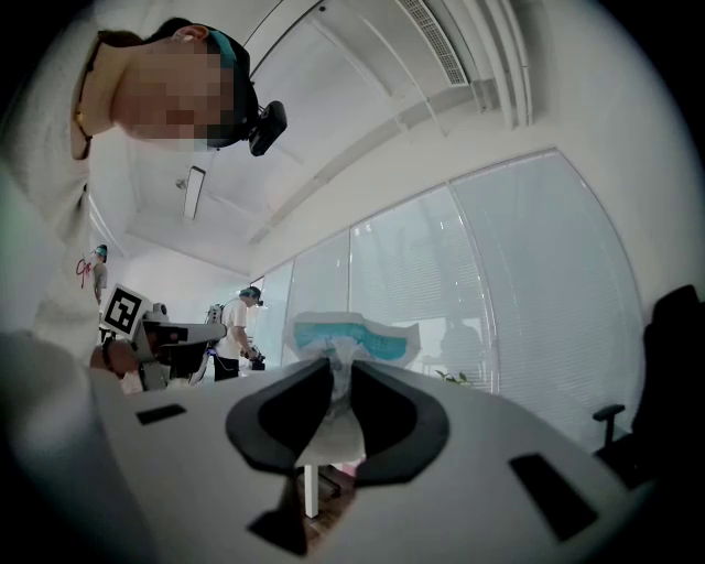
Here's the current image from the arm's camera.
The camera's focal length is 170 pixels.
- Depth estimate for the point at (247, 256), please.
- Its depth is about 3.82 m.
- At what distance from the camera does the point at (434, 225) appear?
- The camera is 1.22 m from the point at (434, 225).
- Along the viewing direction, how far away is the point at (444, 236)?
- Looks like 1.15 m.
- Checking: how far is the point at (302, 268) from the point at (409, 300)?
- About 1.57 m.
